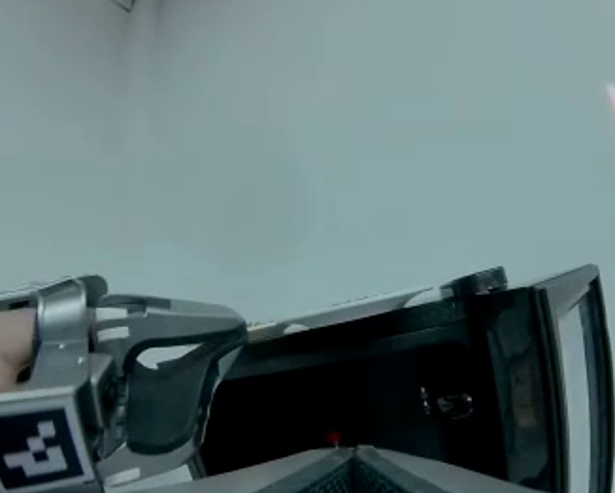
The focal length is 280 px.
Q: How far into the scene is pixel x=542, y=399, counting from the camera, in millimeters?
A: Close to 121 millimeters.
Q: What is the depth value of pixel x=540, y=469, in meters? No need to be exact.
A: Close to 0.11 meters.
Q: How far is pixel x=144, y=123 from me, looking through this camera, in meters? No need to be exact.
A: Its depth is about 0.98 meters.
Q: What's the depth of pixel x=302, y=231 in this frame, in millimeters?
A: 658 millimeters or so.
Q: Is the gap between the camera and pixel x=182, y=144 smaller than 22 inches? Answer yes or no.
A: No
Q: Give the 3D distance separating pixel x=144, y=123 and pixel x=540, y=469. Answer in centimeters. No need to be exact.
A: Around 128 centimeters, point to point.
